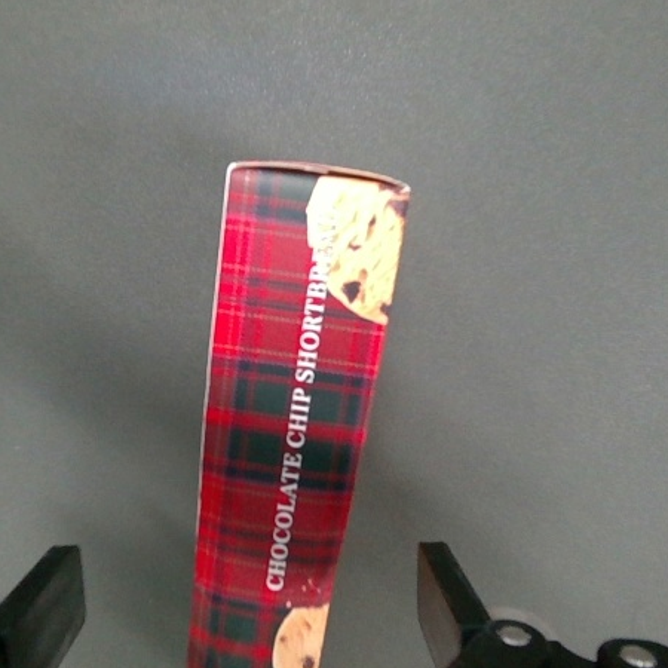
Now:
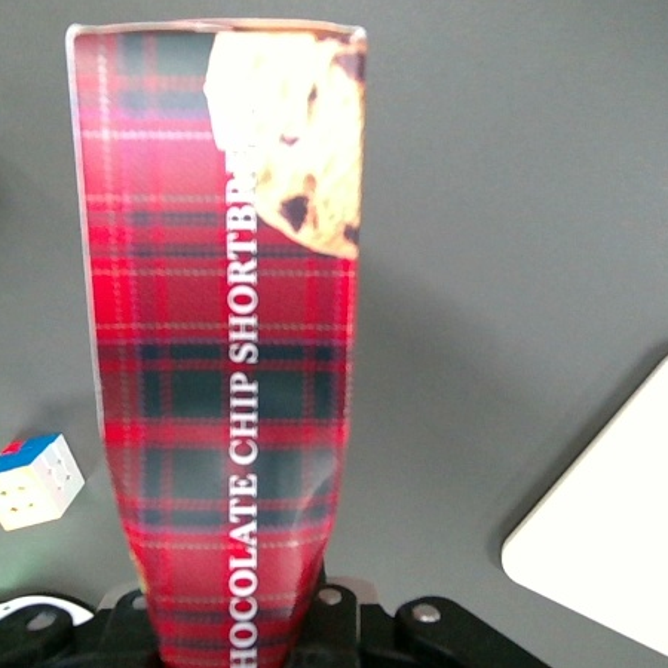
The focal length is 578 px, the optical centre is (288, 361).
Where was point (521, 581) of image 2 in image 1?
out of view
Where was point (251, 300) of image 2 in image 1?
moved
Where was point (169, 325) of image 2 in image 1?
moved
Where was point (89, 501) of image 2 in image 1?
out of view
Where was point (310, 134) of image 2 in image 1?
moved
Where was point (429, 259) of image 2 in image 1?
out of view
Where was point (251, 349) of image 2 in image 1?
moved
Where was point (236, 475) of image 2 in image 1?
moved
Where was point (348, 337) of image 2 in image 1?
moved
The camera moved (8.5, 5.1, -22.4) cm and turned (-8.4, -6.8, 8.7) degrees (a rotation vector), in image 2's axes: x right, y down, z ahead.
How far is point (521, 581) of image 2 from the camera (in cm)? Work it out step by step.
Match in image 1: out of view, so can't triangulate
Depth by eye ≈ 53.1 cm
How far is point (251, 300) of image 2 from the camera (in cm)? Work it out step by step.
Match in image 1: it moved, so can't triangulate
Depth by eye ≈ 8.3 cm
